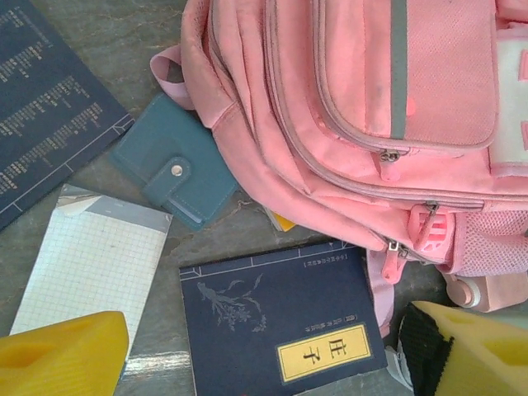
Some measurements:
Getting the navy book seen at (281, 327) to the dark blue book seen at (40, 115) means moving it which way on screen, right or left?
Left
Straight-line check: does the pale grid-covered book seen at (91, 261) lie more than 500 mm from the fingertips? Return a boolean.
False
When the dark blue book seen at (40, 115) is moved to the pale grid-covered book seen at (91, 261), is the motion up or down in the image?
Down
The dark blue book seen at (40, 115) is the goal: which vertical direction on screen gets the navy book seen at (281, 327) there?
Up
